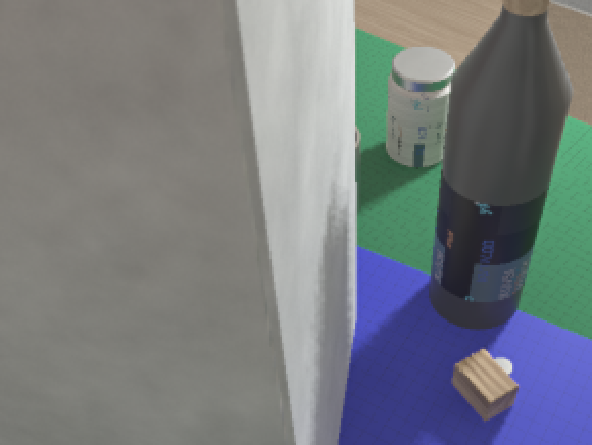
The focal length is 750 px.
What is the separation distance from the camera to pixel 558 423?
609 mm

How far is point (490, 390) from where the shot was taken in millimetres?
603

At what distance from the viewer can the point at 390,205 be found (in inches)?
32.31

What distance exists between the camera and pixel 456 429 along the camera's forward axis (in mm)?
612

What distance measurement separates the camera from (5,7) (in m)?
0.221

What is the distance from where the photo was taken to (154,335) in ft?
1.047

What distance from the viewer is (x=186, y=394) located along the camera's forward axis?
0.349m

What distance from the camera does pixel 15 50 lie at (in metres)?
0.230
